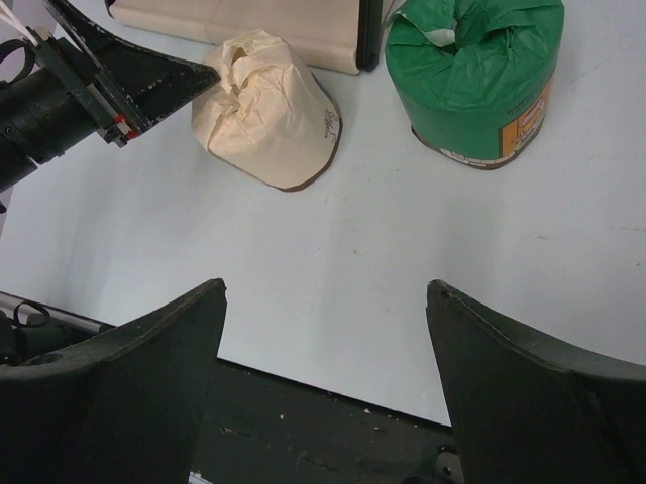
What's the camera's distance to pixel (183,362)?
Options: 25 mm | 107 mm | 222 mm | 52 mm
107 mm
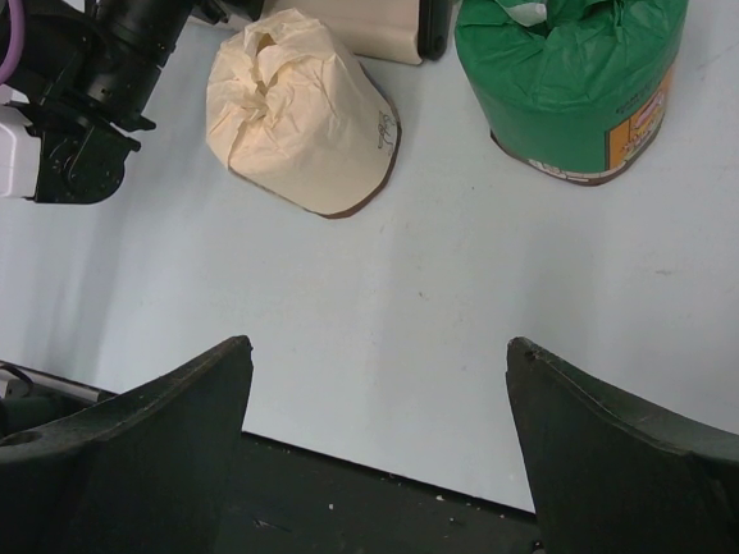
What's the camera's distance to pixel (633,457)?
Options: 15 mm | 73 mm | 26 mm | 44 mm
73 mm
